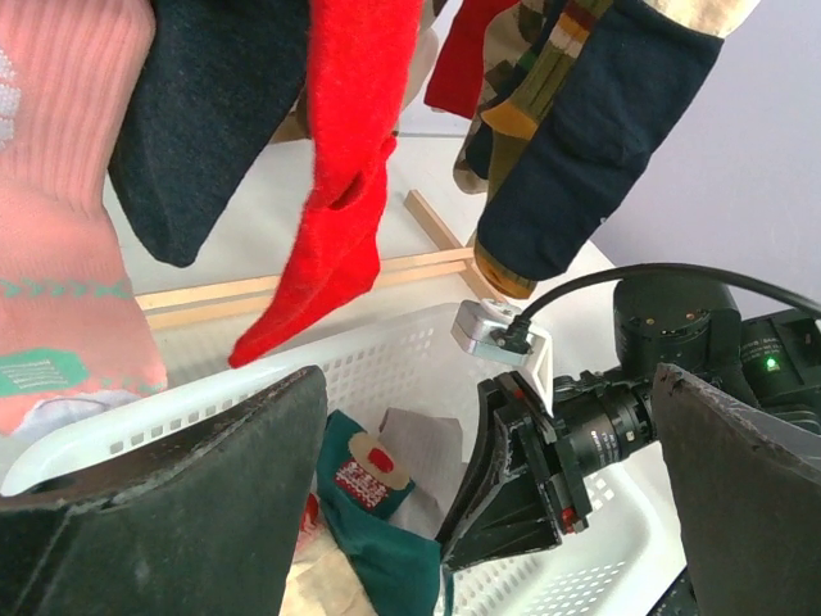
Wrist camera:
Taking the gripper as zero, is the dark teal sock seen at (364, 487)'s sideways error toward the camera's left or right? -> Left
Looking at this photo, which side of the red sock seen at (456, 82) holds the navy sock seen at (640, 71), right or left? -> Right
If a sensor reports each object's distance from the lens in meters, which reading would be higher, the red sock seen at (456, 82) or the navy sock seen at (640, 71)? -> The red sock
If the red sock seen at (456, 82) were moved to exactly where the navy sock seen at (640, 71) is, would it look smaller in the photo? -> No
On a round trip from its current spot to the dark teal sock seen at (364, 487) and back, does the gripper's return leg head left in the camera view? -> No
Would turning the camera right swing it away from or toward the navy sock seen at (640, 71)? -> Toward
